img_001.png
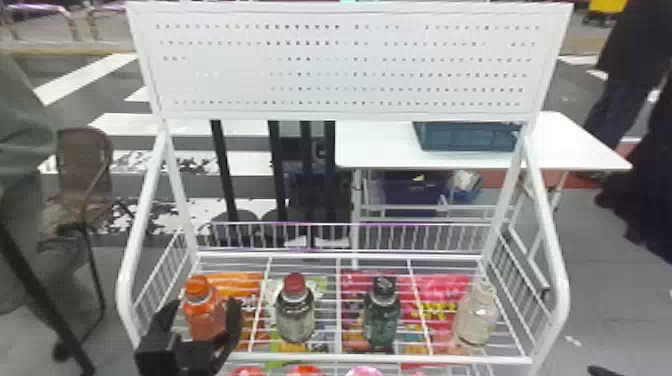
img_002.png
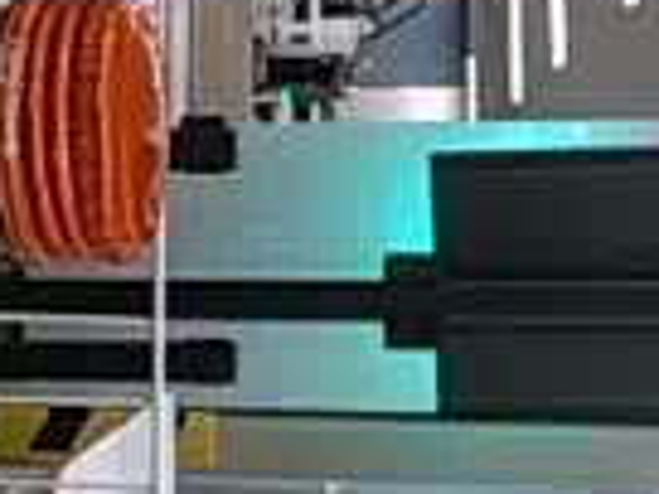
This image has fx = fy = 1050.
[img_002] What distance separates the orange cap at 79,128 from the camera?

About 13.0 centimetres

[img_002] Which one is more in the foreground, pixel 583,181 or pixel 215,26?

Pixel 583,181

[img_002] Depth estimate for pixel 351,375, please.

About 203.7 centimetres

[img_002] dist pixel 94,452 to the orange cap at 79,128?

About 101.1 centimetres

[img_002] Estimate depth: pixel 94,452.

About 109.2 centimetres

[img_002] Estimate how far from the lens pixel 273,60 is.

About 831.4 centimetres

